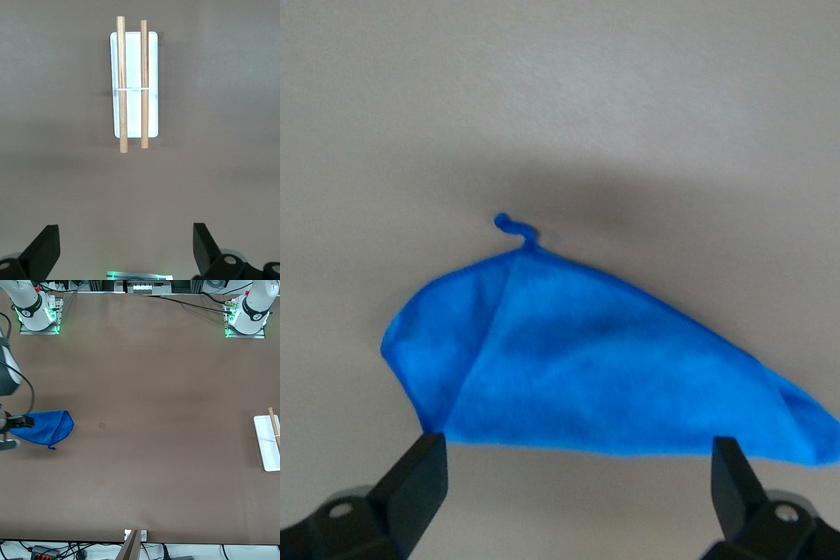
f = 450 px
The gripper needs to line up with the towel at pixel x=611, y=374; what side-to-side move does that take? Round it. That's 1 cm right.
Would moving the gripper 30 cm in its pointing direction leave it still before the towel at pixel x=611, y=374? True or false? false
